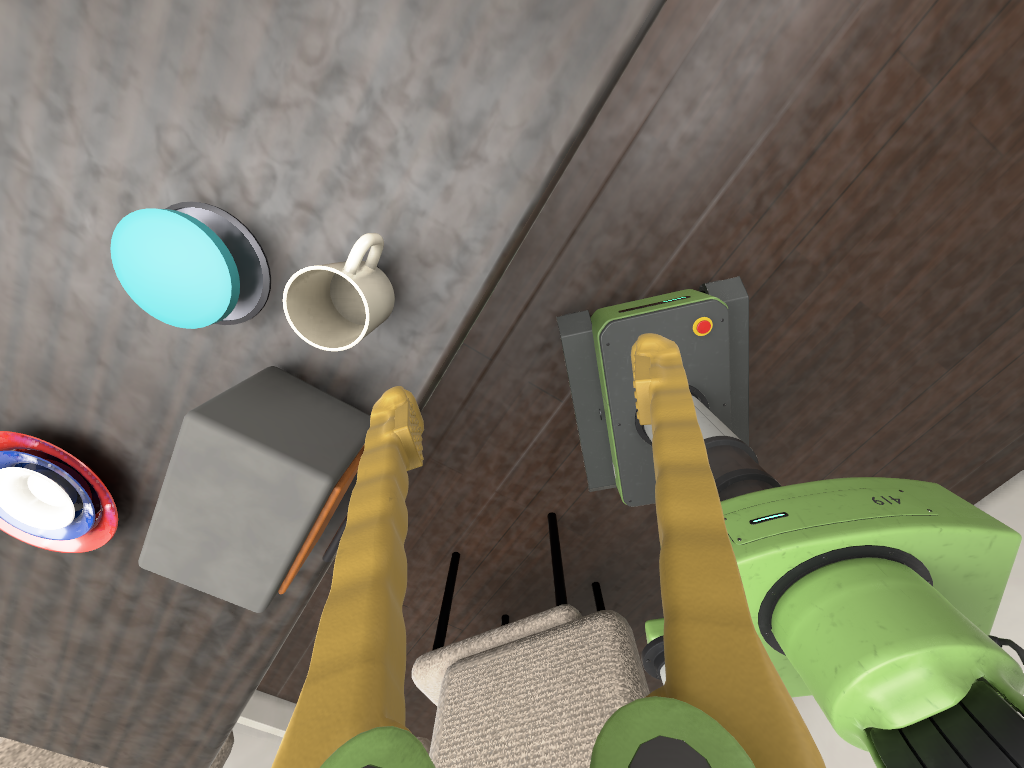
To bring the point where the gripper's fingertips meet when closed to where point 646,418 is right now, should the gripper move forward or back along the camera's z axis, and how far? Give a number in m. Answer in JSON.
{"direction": "back", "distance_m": 0.039}

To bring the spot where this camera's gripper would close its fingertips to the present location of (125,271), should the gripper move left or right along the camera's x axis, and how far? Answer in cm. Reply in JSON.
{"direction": "left", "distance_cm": 37.0}

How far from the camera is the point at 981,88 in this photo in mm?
937

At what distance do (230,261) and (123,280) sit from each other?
0.104 meters

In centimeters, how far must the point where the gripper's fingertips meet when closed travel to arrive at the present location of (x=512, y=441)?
119.6

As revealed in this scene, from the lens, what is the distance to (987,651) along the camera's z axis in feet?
1.135

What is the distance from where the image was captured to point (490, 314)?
3.862ft

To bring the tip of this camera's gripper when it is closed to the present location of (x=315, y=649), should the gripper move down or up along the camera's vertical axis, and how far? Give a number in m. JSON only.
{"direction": "down", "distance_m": 0.045}

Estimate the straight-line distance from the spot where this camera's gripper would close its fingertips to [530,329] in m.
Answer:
1.035

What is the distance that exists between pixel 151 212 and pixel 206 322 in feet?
0.333

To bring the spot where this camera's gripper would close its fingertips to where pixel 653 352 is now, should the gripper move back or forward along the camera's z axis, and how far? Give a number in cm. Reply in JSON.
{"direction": "back", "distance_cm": 2.6}

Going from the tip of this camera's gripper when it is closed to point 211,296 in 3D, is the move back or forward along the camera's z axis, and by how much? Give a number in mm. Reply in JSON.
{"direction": "forward", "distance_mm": 192}

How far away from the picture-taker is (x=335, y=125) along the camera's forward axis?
1.164ft

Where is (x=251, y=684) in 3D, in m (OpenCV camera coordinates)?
(-0.476, 0.549, 0.693)

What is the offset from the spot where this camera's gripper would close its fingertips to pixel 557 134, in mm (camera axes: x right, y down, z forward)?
(38, -234, 181)

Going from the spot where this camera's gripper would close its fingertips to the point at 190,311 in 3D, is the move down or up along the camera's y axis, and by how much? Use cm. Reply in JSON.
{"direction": "up", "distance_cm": 7.2}

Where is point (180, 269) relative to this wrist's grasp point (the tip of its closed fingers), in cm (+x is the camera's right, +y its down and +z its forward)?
(-31.6, -10.8, 18.3)

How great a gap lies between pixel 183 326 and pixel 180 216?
10.6cm

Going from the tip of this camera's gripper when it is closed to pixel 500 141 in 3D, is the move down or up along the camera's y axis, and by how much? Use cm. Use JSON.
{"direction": "up", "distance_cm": 22.9}

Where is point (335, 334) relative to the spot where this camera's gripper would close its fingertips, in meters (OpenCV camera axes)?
(-0.182, -0.050, 0.207)
